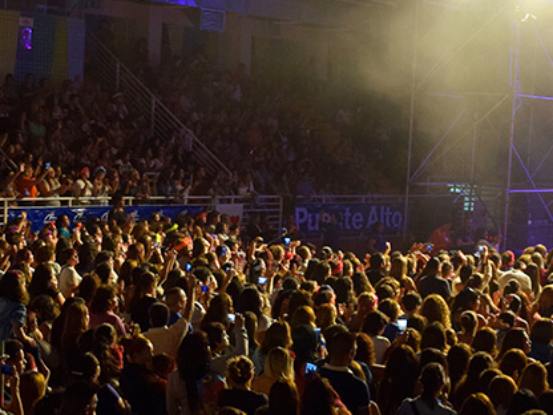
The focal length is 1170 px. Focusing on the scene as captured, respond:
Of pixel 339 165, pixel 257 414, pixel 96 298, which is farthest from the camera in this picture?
pixel 339 165

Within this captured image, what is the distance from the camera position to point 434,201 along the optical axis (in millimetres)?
20293

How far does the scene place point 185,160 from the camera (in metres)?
19.9

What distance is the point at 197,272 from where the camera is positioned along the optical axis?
28.0 feet

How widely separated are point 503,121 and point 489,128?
436 millimetres

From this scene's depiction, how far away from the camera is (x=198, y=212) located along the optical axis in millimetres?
17014

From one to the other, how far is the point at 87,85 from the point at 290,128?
4.33m

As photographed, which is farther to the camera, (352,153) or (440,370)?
(352,153)

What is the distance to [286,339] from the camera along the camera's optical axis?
19.6ft

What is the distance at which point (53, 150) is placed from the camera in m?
17.8

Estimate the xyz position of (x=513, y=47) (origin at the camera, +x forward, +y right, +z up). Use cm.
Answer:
(1849, 381, 257)

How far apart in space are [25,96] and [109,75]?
3.69m

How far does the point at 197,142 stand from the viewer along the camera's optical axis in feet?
67.4

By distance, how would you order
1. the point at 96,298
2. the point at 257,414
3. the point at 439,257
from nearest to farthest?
the point at 257,414 → the point at 96,298 → the point at 439,257

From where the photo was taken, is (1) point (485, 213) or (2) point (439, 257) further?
(1) point (485, 213)

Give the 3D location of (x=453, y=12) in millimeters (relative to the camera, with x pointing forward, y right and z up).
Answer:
(20944, 3213, 3530)

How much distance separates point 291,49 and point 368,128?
3.50 meters

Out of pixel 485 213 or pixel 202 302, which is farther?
pixel 485 213

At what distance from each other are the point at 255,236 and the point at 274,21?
8616 mm

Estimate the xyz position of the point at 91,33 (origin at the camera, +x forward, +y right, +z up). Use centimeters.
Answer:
(2282, -355, 334)

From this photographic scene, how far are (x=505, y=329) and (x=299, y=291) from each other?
1.41 m

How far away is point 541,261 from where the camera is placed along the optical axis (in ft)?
36.3

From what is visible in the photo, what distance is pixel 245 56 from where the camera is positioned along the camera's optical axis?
82.2 ft
